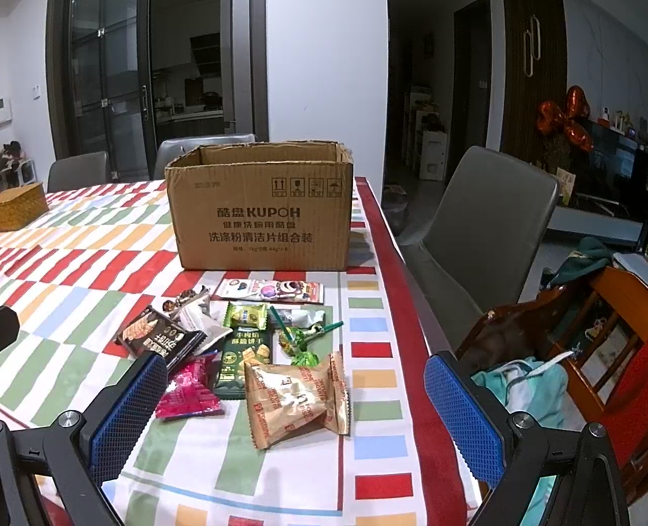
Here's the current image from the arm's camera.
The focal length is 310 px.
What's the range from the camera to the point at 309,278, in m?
0.410 m
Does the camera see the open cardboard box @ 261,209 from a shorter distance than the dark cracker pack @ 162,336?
no
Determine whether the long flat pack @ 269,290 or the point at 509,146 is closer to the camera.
the long flat pack @ 269,290
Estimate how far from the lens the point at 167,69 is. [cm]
304.0 cm
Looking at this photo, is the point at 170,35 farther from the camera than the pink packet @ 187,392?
yes
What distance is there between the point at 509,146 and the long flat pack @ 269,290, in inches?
100.9 in
